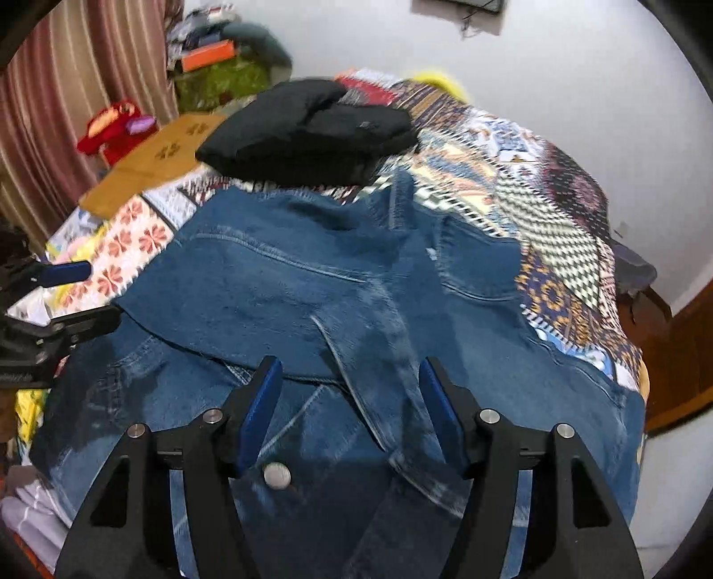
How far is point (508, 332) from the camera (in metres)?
0.239

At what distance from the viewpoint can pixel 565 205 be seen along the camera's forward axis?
416 millimetres

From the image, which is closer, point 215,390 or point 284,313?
point 215,390

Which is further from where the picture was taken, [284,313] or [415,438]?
[284,313]

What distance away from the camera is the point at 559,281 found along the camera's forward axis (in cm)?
30.5

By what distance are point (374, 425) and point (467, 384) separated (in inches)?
3.44

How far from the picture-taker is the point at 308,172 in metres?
0.315

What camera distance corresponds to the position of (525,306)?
274 millimetres

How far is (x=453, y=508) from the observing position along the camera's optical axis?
0.381 ft

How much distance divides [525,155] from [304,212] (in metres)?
0.499

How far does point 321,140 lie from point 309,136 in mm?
14

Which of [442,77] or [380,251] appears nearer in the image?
[380,251]

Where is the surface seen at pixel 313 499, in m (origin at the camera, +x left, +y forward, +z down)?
(0.020, 0.125, 0.118)

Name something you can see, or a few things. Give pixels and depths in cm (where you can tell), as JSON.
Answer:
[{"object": "sleeve", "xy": [383, 356]}, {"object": "jacket", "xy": [311, 285], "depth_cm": 22.8}]

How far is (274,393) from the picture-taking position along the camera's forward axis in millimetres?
102

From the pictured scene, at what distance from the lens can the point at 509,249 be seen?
0.856 ft

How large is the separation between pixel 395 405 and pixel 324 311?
0.286 ft

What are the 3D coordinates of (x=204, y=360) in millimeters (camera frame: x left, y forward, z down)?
(109, 186, 51)
